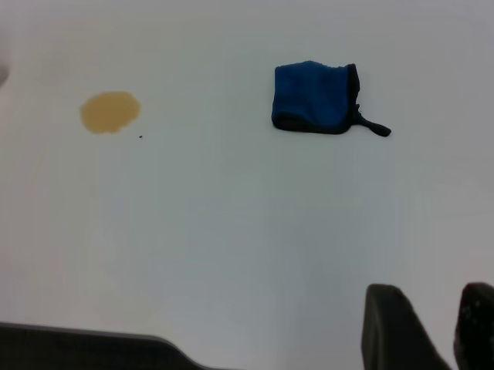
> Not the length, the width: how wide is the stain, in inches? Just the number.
3.1
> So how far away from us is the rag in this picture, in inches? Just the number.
24.2
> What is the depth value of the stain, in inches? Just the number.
24.4
